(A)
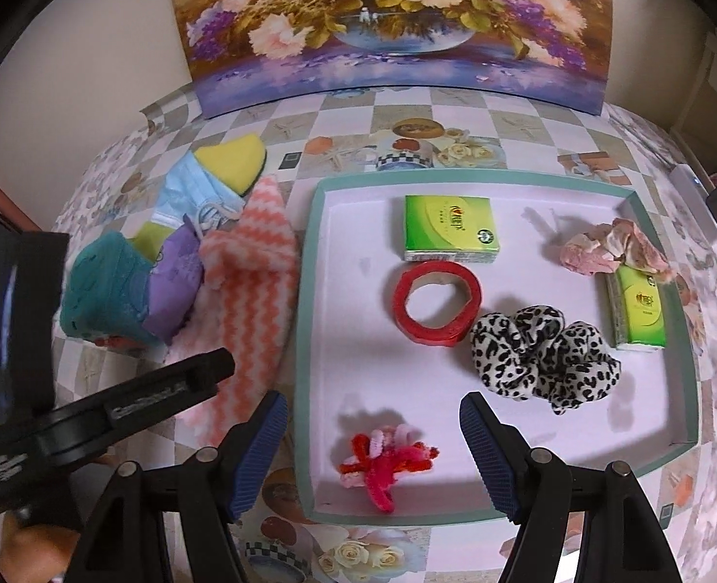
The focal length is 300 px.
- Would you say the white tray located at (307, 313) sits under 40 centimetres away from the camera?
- Yes.
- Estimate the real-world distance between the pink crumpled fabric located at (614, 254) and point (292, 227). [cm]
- 25.1 centimetres.
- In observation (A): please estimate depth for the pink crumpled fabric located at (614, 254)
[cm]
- 15.1 centimetres.
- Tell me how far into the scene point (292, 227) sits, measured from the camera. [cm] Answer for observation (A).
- 24.3 centimetres.
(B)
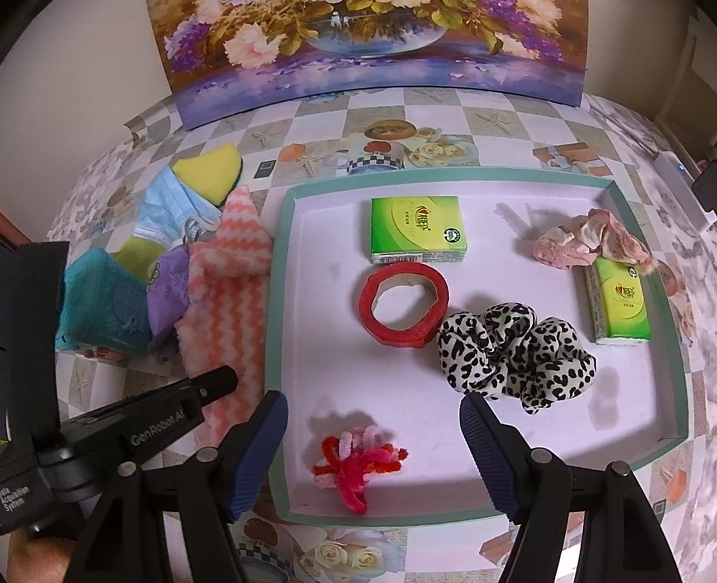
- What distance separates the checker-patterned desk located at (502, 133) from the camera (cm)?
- 25.7 centimetres.
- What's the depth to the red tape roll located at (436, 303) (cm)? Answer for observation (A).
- 19.3 centimetres.
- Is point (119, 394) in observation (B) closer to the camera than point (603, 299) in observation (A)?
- No.
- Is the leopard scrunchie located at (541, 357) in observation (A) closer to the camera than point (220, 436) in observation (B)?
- Yes.
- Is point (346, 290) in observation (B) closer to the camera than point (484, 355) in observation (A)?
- No.
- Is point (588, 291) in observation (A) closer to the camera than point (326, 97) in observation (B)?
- Yes.
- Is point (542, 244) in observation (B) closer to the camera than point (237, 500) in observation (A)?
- No.
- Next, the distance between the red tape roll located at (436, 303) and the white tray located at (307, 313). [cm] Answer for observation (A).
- 8.4 centimetres.
